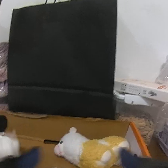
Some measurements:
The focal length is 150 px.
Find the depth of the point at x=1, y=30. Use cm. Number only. 42.9
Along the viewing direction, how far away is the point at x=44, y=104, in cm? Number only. 31.8
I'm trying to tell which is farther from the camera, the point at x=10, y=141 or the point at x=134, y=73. point at x=134, y=73
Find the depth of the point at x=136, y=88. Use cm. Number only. 28.2
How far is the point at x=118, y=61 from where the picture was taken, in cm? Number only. 38.7
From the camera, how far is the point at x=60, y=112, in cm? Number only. 31.3
